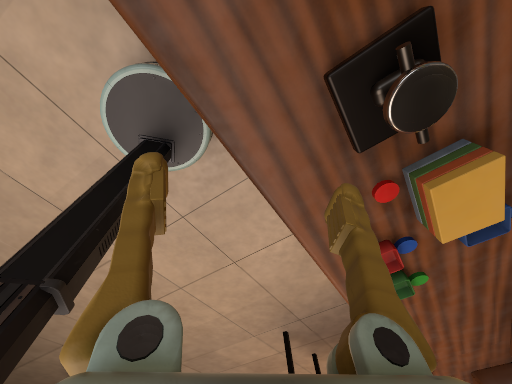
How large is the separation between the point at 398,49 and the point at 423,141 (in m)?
0.107

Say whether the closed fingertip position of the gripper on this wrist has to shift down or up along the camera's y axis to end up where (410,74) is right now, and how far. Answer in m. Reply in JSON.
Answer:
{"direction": "up", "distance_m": 0.107}

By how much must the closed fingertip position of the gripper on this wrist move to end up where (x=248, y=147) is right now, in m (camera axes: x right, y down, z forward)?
(-0.009, -0.062, 0.176)

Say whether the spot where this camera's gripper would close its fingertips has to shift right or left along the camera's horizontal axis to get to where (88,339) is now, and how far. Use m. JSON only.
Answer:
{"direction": "left", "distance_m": 0.036}

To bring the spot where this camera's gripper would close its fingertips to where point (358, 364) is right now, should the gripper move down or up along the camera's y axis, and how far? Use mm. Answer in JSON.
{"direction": "down", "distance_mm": 48}

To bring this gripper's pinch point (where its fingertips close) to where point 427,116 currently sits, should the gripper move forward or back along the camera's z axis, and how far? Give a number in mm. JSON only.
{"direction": "forward", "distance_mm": 87}

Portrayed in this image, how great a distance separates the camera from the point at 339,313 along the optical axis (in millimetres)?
2129

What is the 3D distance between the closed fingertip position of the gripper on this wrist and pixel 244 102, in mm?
183

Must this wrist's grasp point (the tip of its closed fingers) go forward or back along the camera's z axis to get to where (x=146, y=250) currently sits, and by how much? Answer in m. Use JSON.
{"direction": "back", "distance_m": 0.064}

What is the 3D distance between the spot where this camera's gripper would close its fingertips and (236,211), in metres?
1.241

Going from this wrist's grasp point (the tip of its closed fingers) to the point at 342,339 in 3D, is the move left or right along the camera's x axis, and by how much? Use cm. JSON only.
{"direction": "right", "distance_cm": 3.0}

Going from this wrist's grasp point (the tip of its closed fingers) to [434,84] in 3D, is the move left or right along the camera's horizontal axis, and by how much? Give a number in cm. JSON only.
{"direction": "right", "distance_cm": 17.3}

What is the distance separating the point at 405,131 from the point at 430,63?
0.206ft

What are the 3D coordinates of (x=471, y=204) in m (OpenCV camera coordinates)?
(0.309, 0.018, 0.308)

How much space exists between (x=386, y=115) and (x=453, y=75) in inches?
2.46

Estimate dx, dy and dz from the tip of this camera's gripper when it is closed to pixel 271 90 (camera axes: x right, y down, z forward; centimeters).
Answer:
(2.1, -12.6, 13.6)

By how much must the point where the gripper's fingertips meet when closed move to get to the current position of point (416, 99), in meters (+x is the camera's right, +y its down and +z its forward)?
(0.161, -0.089, 0.077)

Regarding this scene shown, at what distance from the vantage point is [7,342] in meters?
0.288

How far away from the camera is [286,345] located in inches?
85.28

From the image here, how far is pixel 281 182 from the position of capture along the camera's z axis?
0.347 metres
